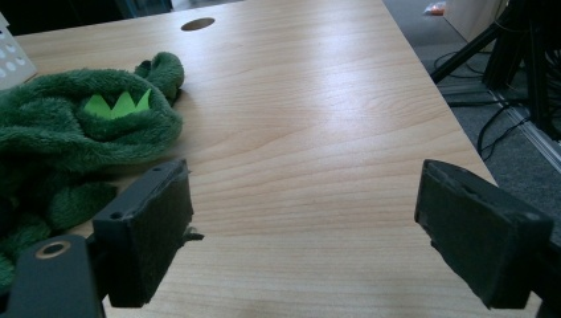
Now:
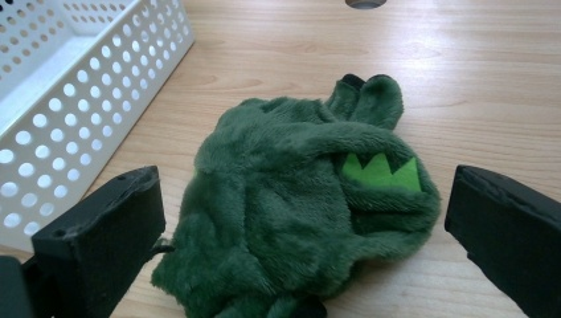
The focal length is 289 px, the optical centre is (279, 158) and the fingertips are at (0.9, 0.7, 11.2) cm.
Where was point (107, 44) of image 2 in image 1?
out of view
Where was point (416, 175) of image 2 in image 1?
[147, 99]
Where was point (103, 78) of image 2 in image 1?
out of view
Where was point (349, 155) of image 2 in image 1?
[94, 96]
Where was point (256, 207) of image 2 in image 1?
out of view
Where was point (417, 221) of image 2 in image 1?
[145, 134]
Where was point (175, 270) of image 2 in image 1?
out of view
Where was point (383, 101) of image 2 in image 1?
[157, 68]
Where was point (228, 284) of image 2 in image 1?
out of view
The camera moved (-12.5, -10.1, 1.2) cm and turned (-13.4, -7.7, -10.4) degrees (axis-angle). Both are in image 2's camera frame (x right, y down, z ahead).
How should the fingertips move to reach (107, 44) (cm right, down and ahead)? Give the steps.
Same point in image 1: out of view, so can't triangulate
Depth ~ 22.7 cm
Right of the camera ~ -13.7 cm
Down from the camera ~ -9.1 cm
Offset = (right, down, depth) - fingertips = (-13.7, -9.1, 22.7) - (0.9, 0.7, 11.2) = (-14.6, -9.8, 11.5) cm
Between the fingers? no
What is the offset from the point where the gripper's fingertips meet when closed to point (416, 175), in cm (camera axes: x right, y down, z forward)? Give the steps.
Same point in image 1: (147, 99)
Lens distortion: small
Without the rotation = (147, 99) rotated by (13.4, 7.7, 10.4) degrees = (201, 8)
Parallax in x = 201 - 416 = -215 px
Pixels from centre = 201 - 279 = -78 px
Depth = (focal length * move right - pixels from centre * move ahead) / parallax = (289 * (-12.5) - (-78) * 1.2) / (-215) = (-3612.5 - (-93.6)) / (-215) = -3518.9 / (-215) = 16.4 cm
Right of the camera = (x - centre x) * depth / focal length = (416 - 279) * 16.4 / 289 = 7.8 cm
Down from the camera = (y - centre y) * depth / focal length = (175 - 158) * 16.4 / 289 = 1.0 cm
Offset = (right, down, depth) - fingertips = (7.8, 1.0, 16.4) - (0.9, 0.7, 11.2) = (6.9, 0.3, 5.2) cm
Between the fingers? no
